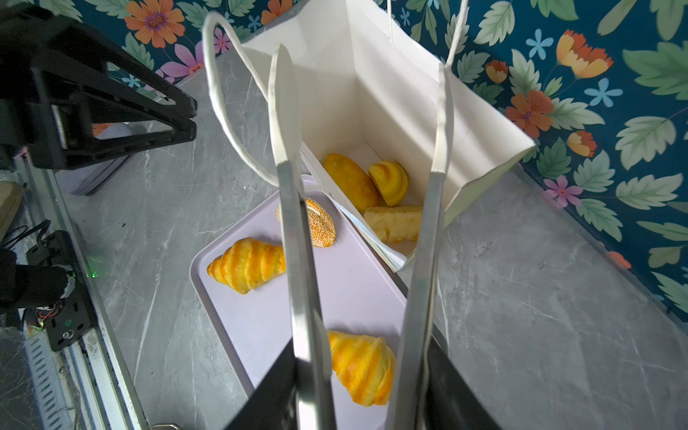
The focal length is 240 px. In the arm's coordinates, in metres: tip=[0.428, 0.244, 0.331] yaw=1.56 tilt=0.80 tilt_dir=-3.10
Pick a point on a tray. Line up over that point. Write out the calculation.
Tray: pixel (361, 297)
Spot straight below the gripper: (368, 308)
Gap right in the picture ≈ -0.010 m
Gap up in the picture ≈ 0.016 m
Picture right, in the arm's axes = (cos(yaw), sin(yaw)) = (cos(1.56), sin(1.56)) = (0.011, 1.000)
Picture up, in the arm's axes = (-sin(yaw), cos(yaw)) = (-1.000, 0.011)
Move = gap right × picture right + gap up × picture up = -0.010 × (0.011, 1.000) + 0.016 × (-1.000, 0.011) = (-0.016, -0.010) m
Goal = tip + move = (0.428, 0.244) + (-0.016, -0.010) = (0.412, 0.234) m
Length of the move = √((-0.016)² + (-0.010)²) = 0.019 m
Lined up already (within 0.02 m)? 0.019 < 0.02, so yes
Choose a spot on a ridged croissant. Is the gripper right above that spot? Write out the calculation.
Ridged croissant: pixel (252, 263)
Spot straight below the gripper: (368, 308)
Gap right in the picture ≈ -0.180 m
Gap up in the picture ≈ 0.064 m
Picture right, in the arm's axes = (cos(yaw), sin(yaw)) = (cos(1.56), sin(1.56)) = (0.011, 1.000)
Picture up, in the arm's axes = (-sin(yaw), cos(yaw)) = (-1.000, 0.011)
Move = gap right × picture right + gap up × picture up = -0.180 × (0.011, 1.000) + 0.064 × (-1.000, 0.011) = (-0.066, -0.179) m
Goal = tip + move = (0.428, 0.244) + (-0.066, -0.179) = (0.362, 0.065) m
Length of the move = √((-0.066)² + (-0.179)²) = 0.191 m
Lined up (within 0.02 m)? 0.191 ≥ 0.02, so no
